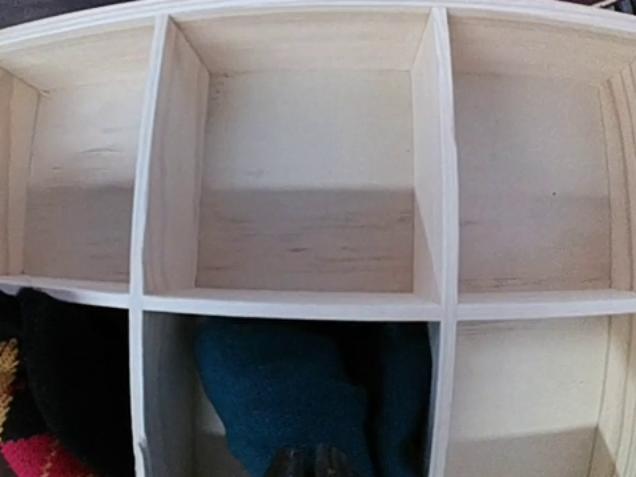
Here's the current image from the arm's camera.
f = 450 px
the surface at [27, 212] z-depth: 167 millimetres
estimated depth of the surface at [535, 289]: 155 millimetres
foreground pick, the surface at [418, 425] vs the surface at [327, 216]: the surface at [418, 425]
real distance the surface at [548, 37] to the surface at [418, 425]: 127 millimetres
viewer distance to the surface at [548, 37]: 125 millimetres
